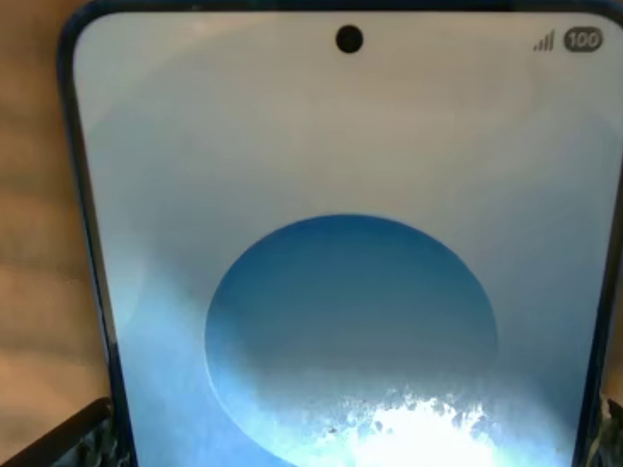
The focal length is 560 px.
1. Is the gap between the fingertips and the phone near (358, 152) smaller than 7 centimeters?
yes
